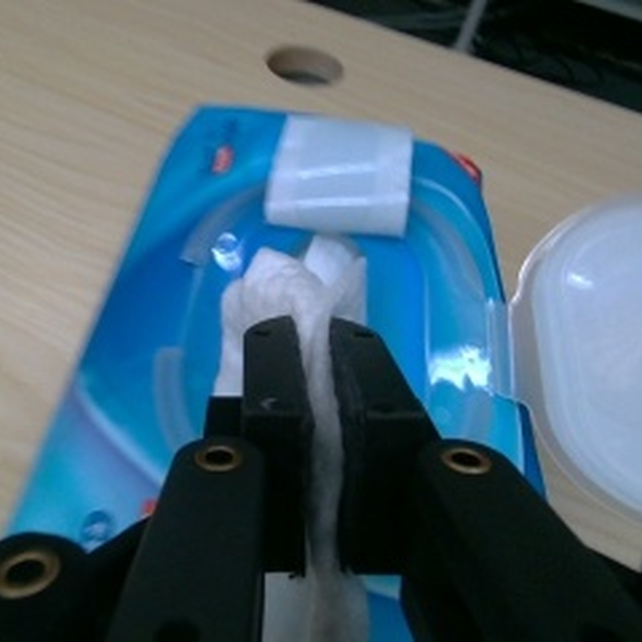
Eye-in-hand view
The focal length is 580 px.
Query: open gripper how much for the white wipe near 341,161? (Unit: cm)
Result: around 3.8 cm
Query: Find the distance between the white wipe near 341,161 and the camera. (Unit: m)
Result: around 0.168 m
